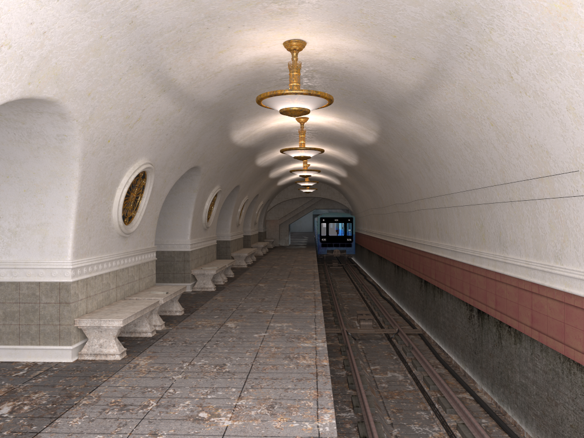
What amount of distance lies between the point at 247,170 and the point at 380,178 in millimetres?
4141

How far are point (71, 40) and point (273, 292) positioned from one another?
838 cm

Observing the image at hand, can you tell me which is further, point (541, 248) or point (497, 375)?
point (497, 375)

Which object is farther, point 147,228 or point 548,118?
point 147,228

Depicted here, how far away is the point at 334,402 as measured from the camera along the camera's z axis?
7600mm

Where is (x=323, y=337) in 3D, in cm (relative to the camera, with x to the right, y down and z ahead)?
(46, 173, 741)

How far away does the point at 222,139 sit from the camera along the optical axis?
1064 centimetres

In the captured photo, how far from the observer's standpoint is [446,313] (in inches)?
409

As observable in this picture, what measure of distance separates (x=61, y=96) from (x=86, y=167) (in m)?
1.38

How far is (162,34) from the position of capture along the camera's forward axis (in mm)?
5217

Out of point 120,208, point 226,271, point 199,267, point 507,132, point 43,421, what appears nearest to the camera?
point 43,421

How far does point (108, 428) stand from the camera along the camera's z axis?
420 cm

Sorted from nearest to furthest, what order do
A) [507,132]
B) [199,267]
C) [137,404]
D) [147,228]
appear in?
[137,404], [507,132], [147,228], [199,267]

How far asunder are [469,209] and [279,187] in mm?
19908

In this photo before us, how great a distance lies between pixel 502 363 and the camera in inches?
289

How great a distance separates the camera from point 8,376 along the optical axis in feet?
18.3

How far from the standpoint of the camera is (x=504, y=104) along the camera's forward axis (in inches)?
211

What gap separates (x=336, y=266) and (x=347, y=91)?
22.6 metres

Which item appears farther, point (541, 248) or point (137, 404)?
point (541, 248)

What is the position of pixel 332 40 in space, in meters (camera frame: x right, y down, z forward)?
(0.51, -2.25, 6.35)

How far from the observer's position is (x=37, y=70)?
14.0ft

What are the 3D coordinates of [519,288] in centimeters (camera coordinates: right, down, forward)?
(291, 89, 646)

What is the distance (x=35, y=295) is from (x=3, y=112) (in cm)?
228
